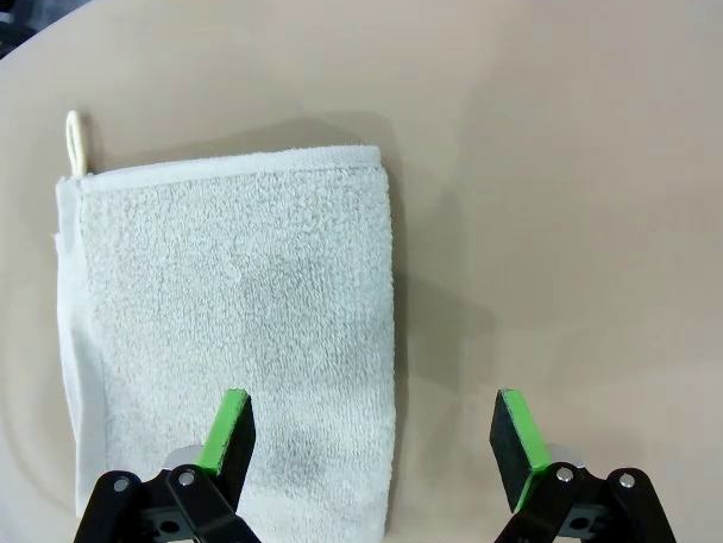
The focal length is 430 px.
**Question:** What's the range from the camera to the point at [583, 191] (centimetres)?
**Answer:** 14 cm

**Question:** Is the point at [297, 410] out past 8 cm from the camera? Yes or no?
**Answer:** yes

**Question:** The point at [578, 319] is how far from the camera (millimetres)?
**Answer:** 145 mm

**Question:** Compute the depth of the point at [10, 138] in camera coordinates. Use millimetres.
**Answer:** 204 mm

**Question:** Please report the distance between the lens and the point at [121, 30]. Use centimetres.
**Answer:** 17 cm

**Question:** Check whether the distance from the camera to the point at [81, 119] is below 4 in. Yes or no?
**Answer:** no

